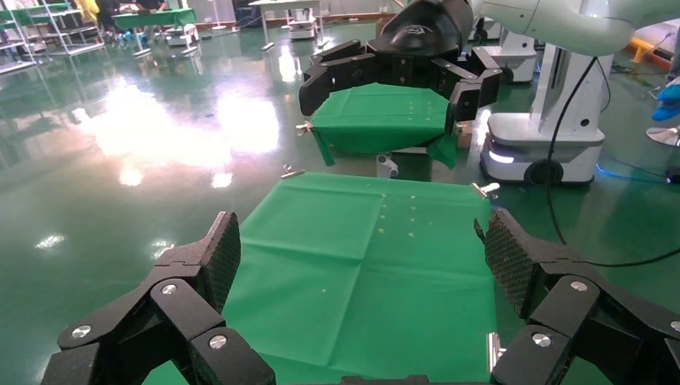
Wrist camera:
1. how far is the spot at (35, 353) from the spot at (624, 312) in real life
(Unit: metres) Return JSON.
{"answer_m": 1.74}
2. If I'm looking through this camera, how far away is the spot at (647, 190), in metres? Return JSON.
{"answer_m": 2.05}
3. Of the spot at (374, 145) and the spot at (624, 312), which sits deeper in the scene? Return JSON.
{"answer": "spot at (374, 145)"}
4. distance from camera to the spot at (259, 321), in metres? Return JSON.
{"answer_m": 0.67}
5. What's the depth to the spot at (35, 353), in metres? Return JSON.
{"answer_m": 1.30}
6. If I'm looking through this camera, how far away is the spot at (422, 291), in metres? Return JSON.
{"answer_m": 0.74}
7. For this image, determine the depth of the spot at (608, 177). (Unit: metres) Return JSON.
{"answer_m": 2.17}
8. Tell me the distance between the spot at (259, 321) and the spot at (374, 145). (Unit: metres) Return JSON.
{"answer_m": 0.99}
